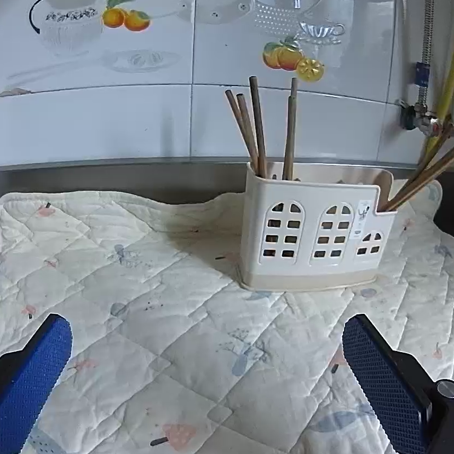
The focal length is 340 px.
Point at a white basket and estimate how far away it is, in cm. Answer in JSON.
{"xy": [318, 232], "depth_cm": 36.9}
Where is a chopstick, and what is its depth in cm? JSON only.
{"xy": [254, 81], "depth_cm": 28.8}
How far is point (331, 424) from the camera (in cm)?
23.6
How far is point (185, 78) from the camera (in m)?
0.441
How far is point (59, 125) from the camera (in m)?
0.441
